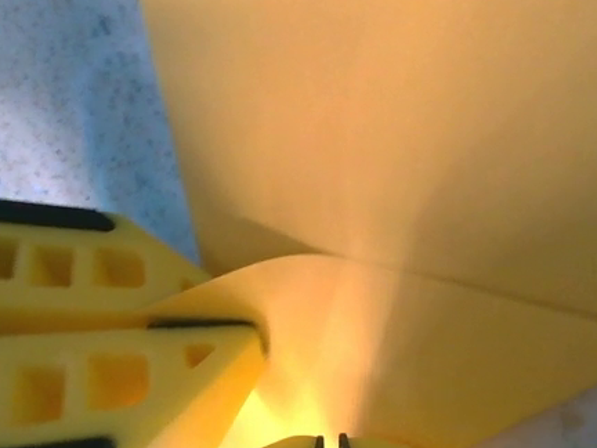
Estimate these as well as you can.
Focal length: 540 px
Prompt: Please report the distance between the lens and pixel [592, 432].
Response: 64 millimeters

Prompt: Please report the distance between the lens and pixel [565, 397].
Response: 65 millimeters

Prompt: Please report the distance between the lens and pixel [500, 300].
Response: 69 millimeters

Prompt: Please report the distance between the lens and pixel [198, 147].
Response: 114 millimeters

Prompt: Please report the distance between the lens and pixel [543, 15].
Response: 56 millimeters

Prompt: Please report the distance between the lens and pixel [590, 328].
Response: 60 millimeters

